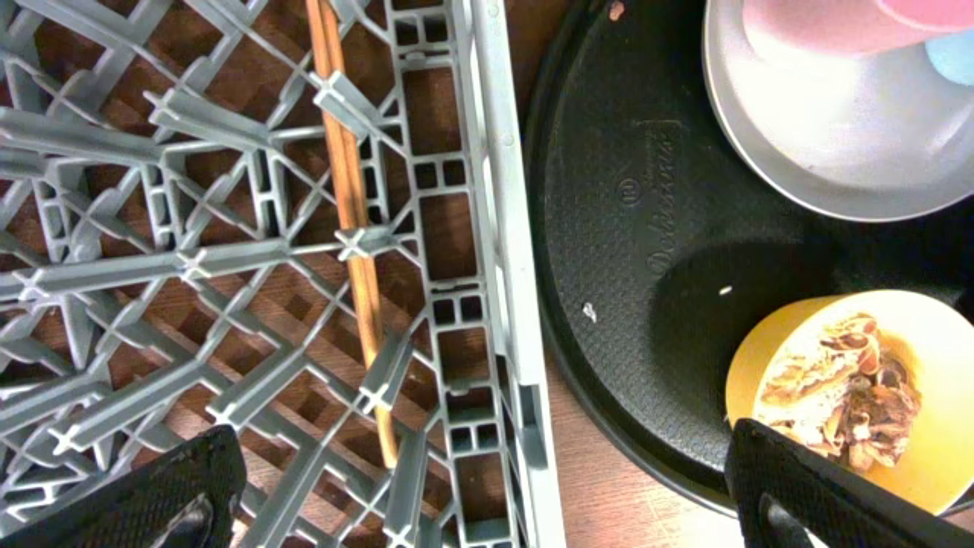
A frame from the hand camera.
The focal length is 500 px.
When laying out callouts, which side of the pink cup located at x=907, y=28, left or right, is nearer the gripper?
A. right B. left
B. left
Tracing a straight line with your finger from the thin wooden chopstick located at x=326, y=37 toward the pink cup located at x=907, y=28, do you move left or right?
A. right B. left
A. right
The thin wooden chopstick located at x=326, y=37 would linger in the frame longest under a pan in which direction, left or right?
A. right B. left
B. left
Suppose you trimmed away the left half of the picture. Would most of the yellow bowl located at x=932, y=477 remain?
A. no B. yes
B. yes
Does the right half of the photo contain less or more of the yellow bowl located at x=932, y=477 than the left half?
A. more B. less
A. more
